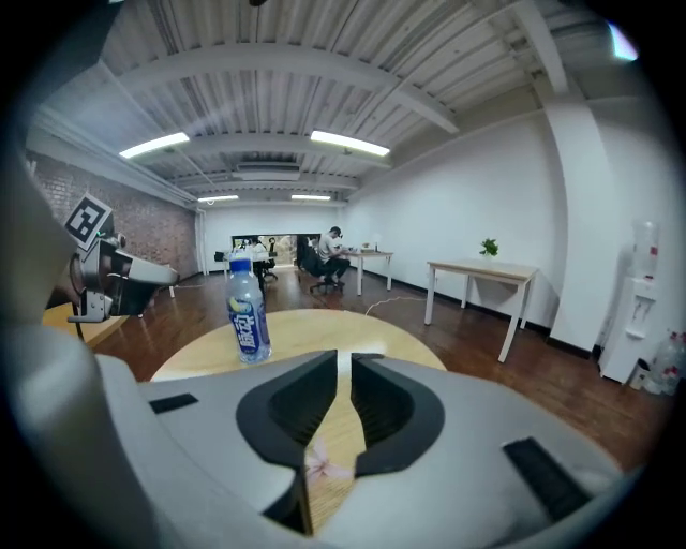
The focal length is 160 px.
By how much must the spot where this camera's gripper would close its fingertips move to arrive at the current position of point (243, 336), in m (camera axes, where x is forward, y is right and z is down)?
(0.146, -0.167, 0.058)

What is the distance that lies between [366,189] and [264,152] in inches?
105.41

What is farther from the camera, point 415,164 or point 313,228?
point 313,228

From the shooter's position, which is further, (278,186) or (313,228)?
(313,228)

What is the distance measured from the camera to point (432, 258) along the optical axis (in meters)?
2.578

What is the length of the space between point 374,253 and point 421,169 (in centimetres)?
174.9

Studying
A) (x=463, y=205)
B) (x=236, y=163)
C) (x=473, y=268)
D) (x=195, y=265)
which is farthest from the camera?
(x=195, y=265)

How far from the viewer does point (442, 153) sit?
2003 mm

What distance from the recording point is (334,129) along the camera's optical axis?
2.202 meters

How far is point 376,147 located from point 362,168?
6.858 feet

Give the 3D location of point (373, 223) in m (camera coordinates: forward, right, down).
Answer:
(4.064, 0.801, -1.277)

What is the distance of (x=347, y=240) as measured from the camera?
18.379 feet

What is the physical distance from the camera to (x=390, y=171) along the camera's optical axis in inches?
120.82

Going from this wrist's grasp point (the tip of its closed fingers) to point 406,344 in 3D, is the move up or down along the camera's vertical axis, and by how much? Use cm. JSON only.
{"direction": "down", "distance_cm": 10.9}

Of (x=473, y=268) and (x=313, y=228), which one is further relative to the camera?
(x=313, y=228)

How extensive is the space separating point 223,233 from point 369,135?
16.776ft

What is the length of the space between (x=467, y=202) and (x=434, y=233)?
740mm

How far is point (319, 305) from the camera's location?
239.0 cm

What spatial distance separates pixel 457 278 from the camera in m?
2.169

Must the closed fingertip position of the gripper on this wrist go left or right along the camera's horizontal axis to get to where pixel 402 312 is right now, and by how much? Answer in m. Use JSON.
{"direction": "right", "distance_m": 0.805}

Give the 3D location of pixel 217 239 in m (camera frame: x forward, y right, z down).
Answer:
(4.633, -4.193, -1.122)

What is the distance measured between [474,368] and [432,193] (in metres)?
2.535

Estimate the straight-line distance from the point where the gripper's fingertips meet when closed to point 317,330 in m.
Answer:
0.328

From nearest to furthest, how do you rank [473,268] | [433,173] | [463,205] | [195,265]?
1. [473,268]
2. [463,205]
3. [433,173]
4. [195,265]

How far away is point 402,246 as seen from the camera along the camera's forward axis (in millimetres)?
3222

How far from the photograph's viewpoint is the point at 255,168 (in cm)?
282.1

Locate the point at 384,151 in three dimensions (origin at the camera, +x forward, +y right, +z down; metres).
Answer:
(2.029, 0.612, -1.776)
